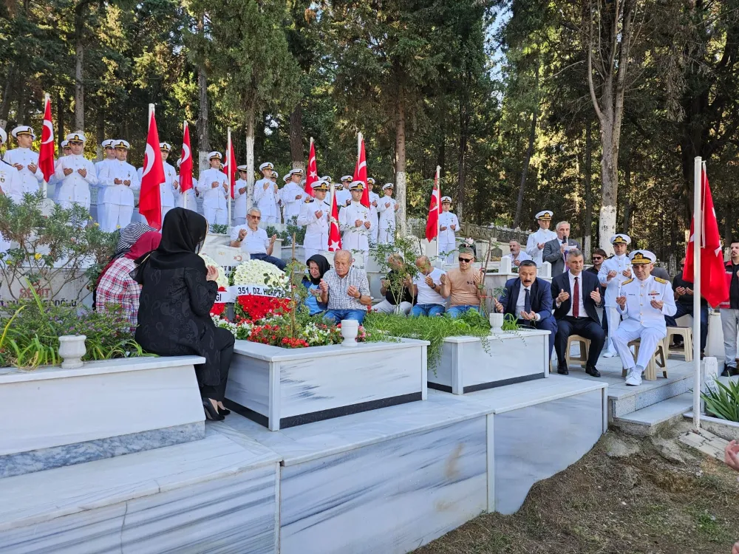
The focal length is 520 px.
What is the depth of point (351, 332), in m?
3.834
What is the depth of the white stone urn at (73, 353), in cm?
268.2
